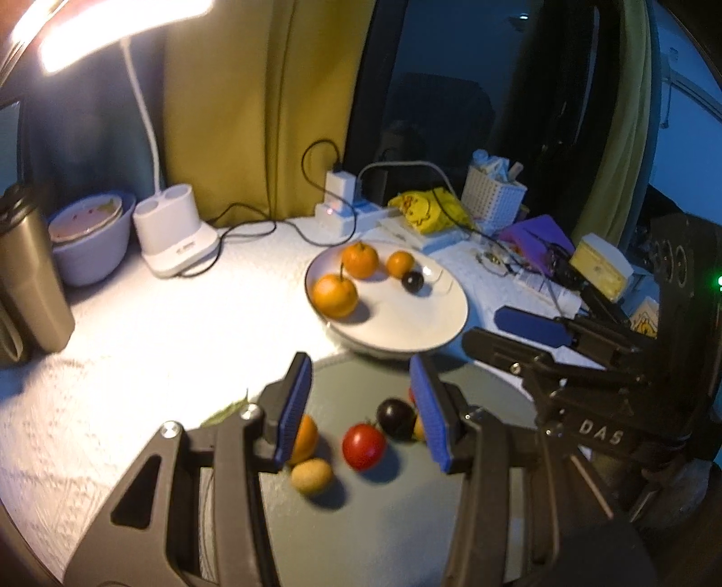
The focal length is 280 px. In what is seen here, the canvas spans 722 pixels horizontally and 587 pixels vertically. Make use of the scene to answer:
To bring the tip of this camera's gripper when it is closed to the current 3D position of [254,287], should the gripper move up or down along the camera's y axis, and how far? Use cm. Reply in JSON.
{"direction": "up", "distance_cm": 3.9}

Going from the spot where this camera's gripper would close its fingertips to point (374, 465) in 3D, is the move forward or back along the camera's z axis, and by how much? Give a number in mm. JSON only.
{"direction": "forward", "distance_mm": 29}

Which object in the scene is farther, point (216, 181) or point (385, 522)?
point (216, 181)

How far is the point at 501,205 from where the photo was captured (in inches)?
18.28

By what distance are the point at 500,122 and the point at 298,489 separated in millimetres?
954

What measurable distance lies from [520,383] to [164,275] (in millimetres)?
425

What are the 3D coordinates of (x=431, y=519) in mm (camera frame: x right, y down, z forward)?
(51, 162, 141)

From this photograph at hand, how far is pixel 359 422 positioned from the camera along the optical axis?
7.82 inches

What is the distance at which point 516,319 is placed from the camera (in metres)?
0.170

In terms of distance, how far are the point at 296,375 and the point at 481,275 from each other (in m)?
0.367

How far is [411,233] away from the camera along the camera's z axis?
0.417 metres

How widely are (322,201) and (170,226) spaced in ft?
0.802

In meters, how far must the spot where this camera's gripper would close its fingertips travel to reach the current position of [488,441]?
0.078

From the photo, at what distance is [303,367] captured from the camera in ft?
0.344

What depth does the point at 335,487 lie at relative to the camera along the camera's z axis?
15.5 centimetres

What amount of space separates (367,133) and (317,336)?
385 millimetres

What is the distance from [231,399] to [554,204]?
115.7 centimetres

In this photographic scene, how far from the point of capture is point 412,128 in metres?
0.516

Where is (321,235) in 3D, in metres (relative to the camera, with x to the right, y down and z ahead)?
(-0.057, -0.085, 0.410)

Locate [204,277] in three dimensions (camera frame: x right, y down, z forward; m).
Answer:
(-0.185, -0.016, 0.293)

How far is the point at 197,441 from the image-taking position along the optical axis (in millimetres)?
65

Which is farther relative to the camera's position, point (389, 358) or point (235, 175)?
point (235, 175)

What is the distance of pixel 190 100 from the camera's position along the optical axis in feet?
0.756

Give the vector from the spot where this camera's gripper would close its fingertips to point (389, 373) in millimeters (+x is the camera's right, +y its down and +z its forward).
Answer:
(27, 39, 109)

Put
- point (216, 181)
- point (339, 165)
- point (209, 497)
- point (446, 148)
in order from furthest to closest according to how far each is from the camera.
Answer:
point (446, 148)
point (339, 165)
point (216, 181)
point (209, 497)

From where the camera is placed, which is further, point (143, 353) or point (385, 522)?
point (143, 353)

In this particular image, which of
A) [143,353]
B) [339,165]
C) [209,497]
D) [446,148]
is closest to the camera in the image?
[209,497]
